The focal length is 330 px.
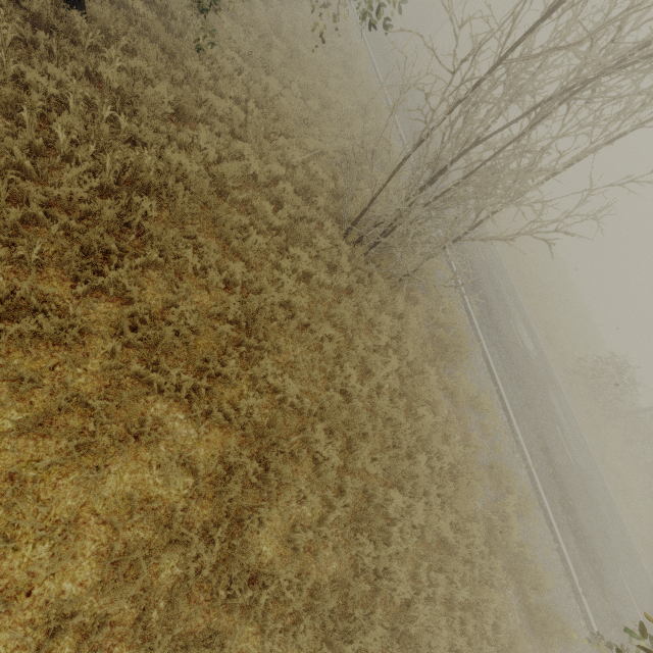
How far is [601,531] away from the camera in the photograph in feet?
39.7

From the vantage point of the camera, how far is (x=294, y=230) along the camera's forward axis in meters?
8.17

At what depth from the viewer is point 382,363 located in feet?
27.7

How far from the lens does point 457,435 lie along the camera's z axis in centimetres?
949

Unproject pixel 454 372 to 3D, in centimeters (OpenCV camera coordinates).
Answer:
(423, 153, 1077)

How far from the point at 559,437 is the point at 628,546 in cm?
513

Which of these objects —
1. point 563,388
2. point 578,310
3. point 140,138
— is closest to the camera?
point 140,138

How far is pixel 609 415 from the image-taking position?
1911 cm

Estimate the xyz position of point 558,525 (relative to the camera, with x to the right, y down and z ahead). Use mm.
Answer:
(7459, 6410, 10492)

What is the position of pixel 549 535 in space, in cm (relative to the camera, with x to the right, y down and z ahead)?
(695, 651, 1018)

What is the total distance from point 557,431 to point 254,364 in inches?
537

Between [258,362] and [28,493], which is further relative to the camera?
[258,362]

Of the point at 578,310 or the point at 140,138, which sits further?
the point at 578,310

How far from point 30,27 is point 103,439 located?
753 cm

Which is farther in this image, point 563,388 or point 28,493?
point 563,388

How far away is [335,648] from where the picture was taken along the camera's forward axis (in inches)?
192

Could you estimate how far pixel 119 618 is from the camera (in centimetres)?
381

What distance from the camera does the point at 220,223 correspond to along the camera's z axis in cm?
688

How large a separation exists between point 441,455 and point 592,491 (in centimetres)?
962

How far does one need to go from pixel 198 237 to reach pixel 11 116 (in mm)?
3311

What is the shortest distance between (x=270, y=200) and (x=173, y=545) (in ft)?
24.0

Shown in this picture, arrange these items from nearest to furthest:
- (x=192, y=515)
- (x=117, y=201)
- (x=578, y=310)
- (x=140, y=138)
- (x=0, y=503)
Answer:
(x=0, y=503)
(x=192, y=515)
(x=117, y=201)
(x=140, y=138)
(x=578, y=310)
